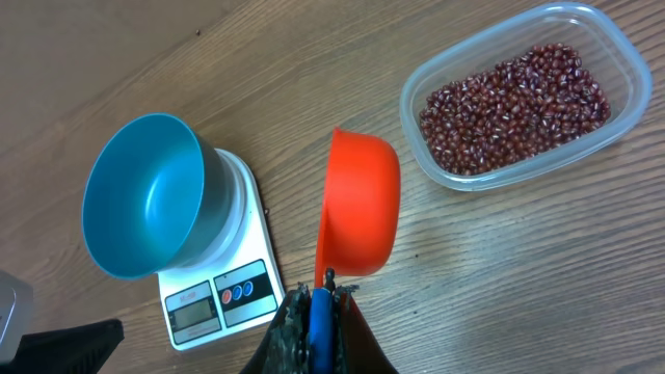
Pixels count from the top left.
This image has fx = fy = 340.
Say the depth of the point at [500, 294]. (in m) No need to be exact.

Approx. 0.29 m

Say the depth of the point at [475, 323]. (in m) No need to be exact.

Approx. 0.29 m

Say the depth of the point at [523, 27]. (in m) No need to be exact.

Approx. 0.27 m

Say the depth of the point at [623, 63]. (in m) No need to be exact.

Approx. 0.23 m

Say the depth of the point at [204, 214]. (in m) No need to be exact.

Approx. 0.31 m

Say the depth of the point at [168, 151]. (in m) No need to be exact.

Approx. 0.39 m

